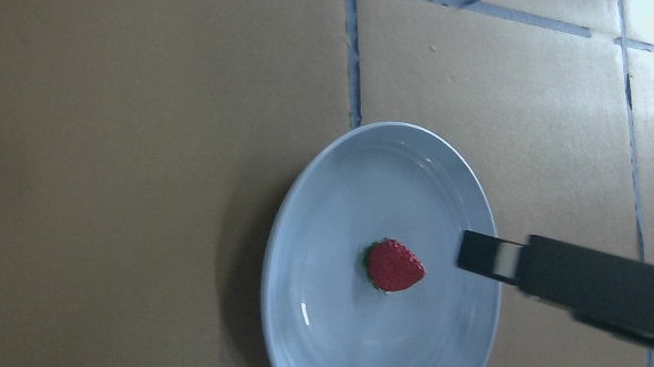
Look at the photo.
Q: will need to grip the strawberry, how wide is it
A: 0.031 m
Q: For this image, determine the depth of the strawberry.
A: 0.336 m
